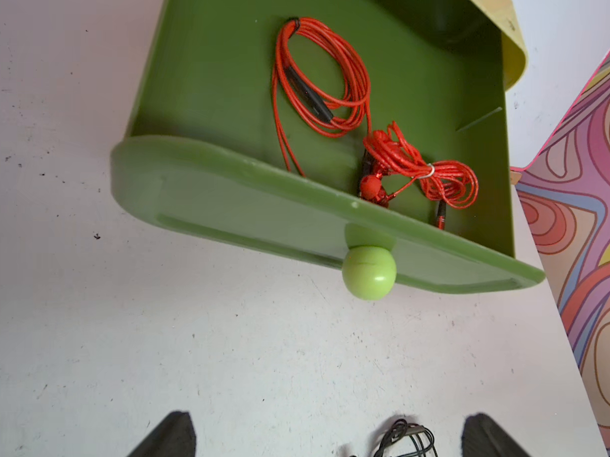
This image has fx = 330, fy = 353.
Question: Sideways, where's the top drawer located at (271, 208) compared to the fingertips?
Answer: 21 mm left.

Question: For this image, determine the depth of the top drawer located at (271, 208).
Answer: 105 mm.

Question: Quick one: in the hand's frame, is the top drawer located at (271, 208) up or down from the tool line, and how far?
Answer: 50 mm up.

